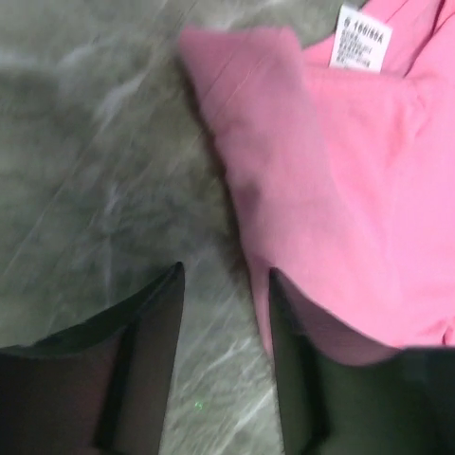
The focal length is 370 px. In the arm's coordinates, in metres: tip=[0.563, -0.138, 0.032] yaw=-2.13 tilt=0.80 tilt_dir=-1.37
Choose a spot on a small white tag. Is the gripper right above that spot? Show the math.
Small white tag: pixel (361, 42)
Spot straight below the gripper: (207, 261)
Error right in the picture ≈ 0.078 m
Error up in the picture ≈ 0.090 m
Picture right, in the arm's axes = (cos(yaw), sin(yaw)) = (cos(-2.13), sin(-2.13)) = (-0.531, -0.848)
Picture up, in the arm's axes = (-sin(yaw), cos(yaw)) = (0.848, -0.531)
Move = error right × picture right + error up × picture up = 0.078 × (-0.531, -0.848) + 0.090 × (0.848, -0.531) = (0.035, -0.114) m
Goal = tip + move = (0.563, -0.138) + (0.035, -0.114) = (0.598, -0.252) m
Distance to move = √(0.035² + (-0.114)²) = 0.119 m
Lined up (within 0.02 m)? 0.119 ≥ 0.02, so no
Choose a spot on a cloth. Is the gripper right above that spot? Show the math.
Cloth: pixel (376, 185)
Spot straight below the gripper: (207, 261)
Error right in the picture ≈ 0.084 m
Error up in the picture ≈ 0.026 m
Picture right, in the arm's axes = (cos(yaw), sin(yaw)) = (cos(-2.13), sin(-2.13)) = (-0.531, -0.848)
Picture up, in the arm's axes = (-sin(yaw), cos(yaw)) = (0.848, -0.531)
Move = error right × picture right + error up × picture up = 0.084 × (-0.531, -0.848) + 0.026 × (0.848, -0.531) = (-0.023, -0.085) m
Goal = tip + move = (0.563, -0.138) + (-0.023, -0.085) = (0.540, -0.223) m
Distance to move = √((-0.023)² + (-0.085)²) = 0.088 m
Lined up (within 0.02 m)? 0.088 ≥ 0.02, so no
